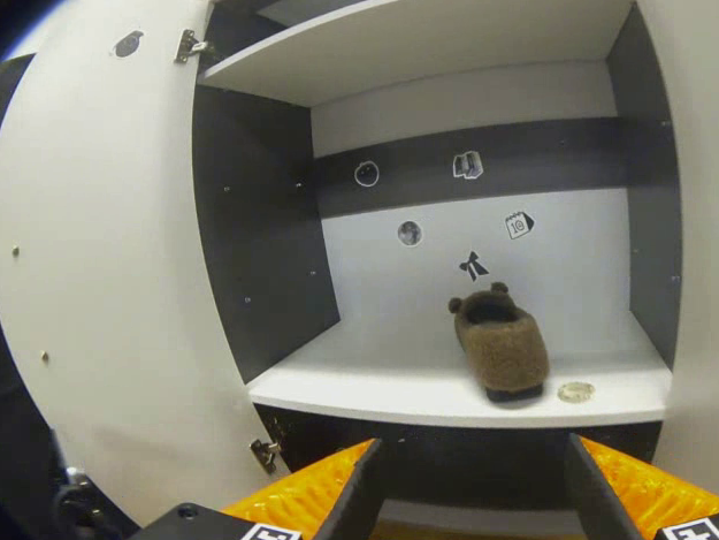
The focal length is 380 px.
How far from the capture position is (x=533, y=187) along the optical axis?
0.484 metres

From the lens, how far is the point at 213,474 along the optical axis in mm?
334

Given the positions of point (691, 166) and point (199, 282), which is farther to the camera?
point (199, 282)

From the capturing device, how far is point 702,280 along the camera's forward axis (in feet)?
0.544

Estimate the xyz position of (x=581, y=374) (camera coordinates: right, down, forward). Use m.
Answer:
(0.218, 0.121, 0.306)

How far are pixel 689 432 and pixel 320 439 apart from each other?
0.499 meters

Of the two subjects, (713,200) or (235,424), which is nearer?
(713,200)

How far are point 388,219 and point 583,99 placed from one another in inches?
14.89

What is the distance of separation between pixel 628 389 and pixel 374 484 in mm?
271

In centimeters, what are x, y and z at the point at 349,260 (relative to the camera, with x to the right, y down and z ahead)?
(-1.9, -1.8, 64.0)

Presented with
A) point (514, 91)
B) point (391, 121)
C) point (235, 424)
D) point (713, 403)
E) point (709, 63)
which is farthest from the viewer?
point (391, 121)

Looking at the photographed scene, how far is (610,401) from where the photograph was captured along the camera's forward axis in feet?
0.798

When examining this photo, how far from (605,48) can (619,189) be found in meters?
0.245

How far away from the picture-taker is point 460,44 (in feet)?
1.239

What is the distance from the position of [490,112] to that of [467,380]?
43.7 cm

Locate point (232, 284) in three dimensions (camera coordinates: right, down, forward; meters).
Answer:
(-0.162, 0.018, 0.446)

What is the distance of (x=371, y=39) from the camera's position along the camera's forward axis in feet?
1.169

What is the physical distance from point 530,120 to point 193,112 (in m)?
0.465

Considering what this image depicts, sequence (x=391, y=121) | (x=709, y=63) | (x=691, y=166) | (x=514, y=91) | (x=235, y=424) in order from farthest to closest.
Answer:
1. (x=391, y=121)
2. (x=514, y=91)
3. (x=235, y=424)
4. (x=691, y=166)
5. (x=709, y=63)

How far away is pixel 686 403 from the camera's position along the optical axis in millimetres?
172

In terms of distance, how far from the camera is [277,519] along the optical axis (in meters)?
0.084

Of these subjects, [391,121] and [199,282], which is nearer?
[199,282]

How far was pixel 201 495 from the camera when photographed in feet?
1.007
